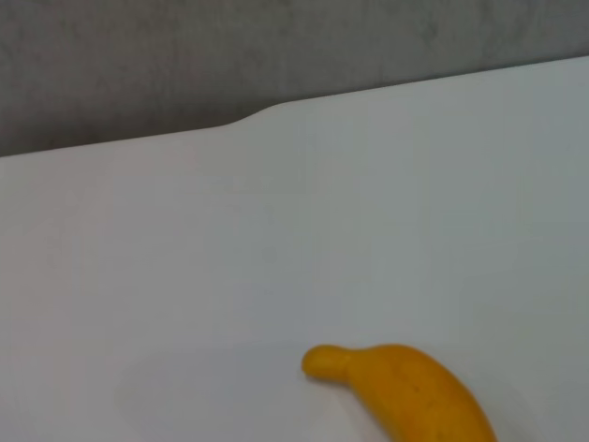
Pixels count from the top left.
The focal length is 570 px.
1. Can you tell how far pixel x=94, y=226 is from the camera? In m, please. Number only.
0.438
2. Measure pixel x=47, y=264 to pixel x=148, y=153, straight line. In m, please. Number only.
0.130
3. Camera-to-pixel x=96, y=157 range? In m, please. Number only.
0.506
